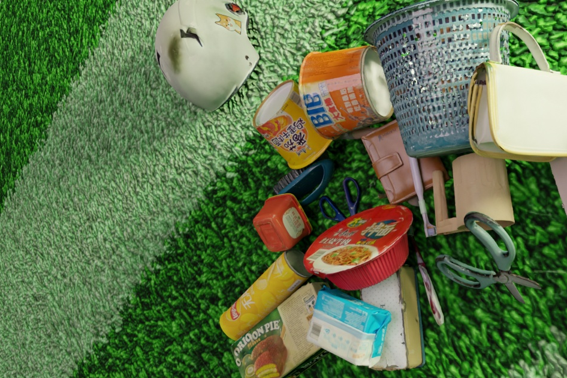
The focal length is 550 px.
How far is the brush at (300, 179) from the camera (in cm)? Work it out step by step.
Edges: (275, 194), (332, 161)
Actual span parallel to the image plane ≈ 12.5 cm
Span in pixels = √((332 - 275)² + (194 - 161)²) = 66 px
Depth = focal length · actual span / span in pixels = 550 · 12.5 / 66 = 104.2 cm
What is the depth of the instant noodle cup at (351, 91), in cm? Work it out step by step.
Edges: (312, 52), (336, 137)
Actual span parallel to the image plane ≈ 14.7 cm
Span in pixels = √((336 - 312)² + (137 - 52)²) = 88 px
Depth = focal length · actual span / span in pixels = 550 · 14.7 / 88 = 91.9 cm
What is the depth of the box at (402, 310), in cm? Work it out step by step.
Edges: (400, 267), (416, 367)
Actual span parallel to the image plane ≈ 16.6 cm
Span in pixels = √((416 - 400)² + (367 - 267)²) = 101 px
Depth = focal length · actual span / span in pixels = 550 · 16.6 / 101 = 90.4 cm
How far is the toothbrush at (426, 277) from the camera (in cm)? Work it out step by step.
Edges: (409, 230), (441, 325)
Actual span parallel to the image plane ≈ 16.5 cm
Span in pixels = √((441 - 409)² + (325 - 230)²) = 100 px
Depth = focal length · actual span / span in pixels = 550 · 16.5 / 100 = 90.8 cm
